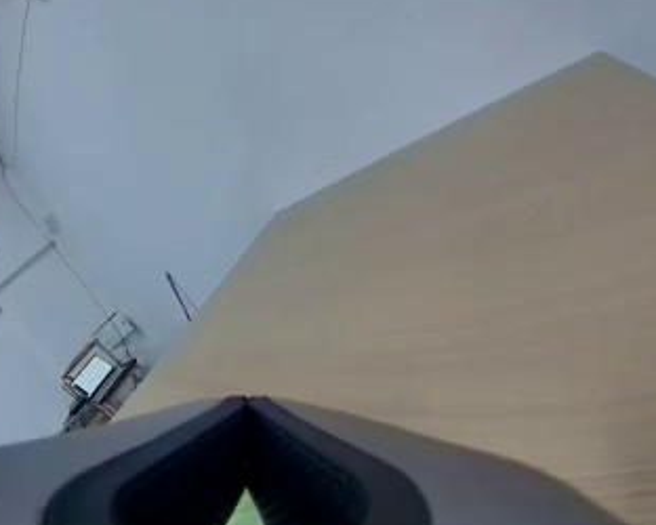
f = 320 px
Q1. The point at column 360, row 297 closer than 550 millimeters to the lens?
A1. Yes.

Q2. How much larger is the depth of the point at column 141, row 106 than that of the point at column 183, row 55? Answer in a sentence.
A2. The range offset of the point at column 141, row 106 beyond the point at column 183, row 55 is 154 millimeters.

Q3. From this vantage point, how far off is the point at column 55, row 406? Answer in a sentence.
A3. The picture puts the point at column 55, row 406 at a depth of 1643 millimeters.

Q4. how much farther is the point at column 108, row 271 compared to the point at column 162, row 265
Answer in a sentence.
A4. The range offset of the point at column 108, row 271 beyond the point at column 162, row 265 is 297 millimeters.

